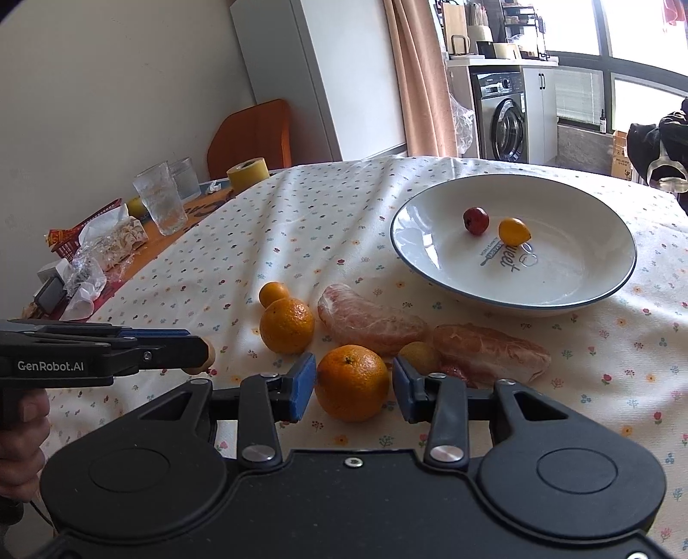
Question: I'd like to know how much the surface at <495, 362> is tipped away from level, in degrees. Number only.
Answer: 37

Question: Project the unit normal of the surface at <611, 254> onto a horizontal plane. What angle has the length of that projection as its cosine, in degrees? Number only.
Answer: 46

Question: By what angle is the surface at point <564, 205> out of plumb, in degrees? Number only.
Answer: 51

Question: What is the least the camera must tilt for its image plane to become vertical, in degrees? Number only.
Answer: 35

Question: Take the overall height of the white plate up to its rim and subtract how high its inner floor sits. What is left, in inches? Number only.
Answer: 1.4

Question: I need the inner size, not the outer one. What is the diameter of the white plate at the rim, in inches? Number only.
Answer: 7.8

